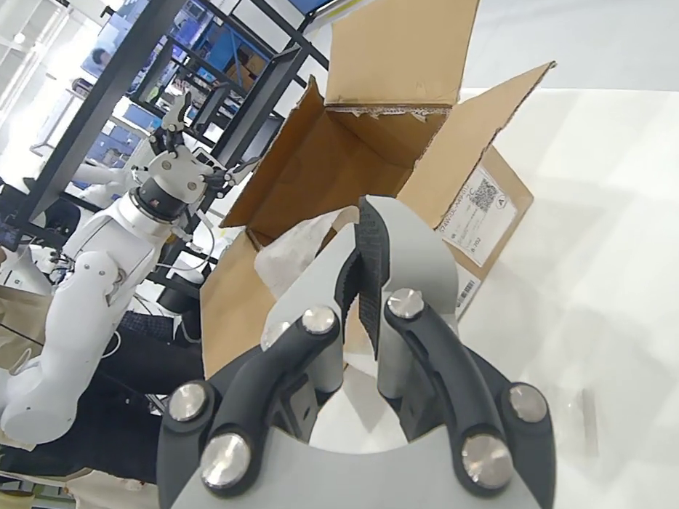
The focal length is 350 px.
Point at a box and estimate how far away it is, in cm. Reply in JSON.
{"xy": [398, 113], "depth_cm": 39.0}
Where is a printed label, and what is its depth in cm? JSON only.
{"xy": [482, 212], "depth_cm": 35.0}
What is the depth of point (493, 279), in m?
0.38
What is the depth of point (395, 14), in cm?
38.2
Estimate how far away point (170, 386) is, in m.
0.97
